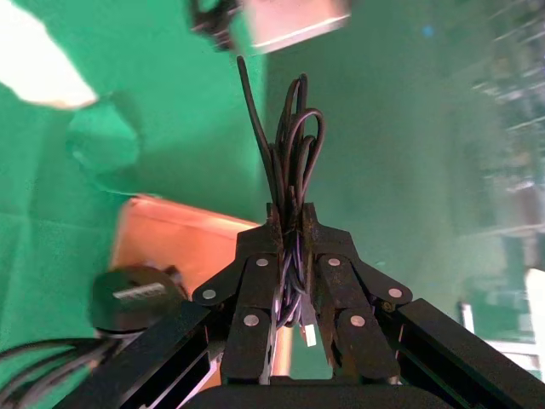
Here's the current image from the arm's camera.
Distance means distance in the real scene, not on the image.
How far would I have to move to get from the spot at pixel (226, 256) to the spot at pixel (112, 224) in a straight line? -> around 0.136 metres
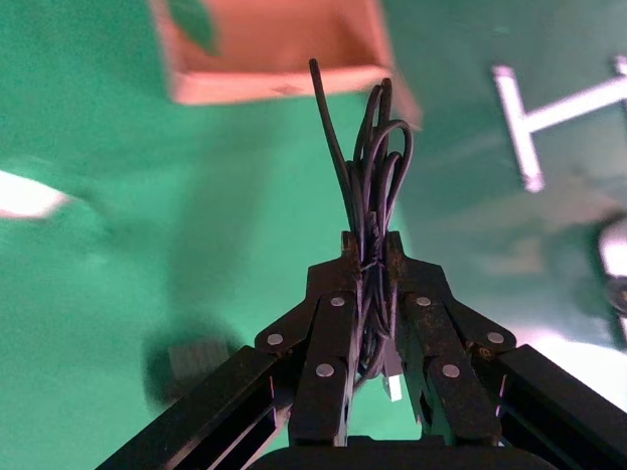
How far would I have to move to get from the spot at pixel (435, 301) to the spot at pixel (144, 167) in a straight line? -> around 0.292 metres
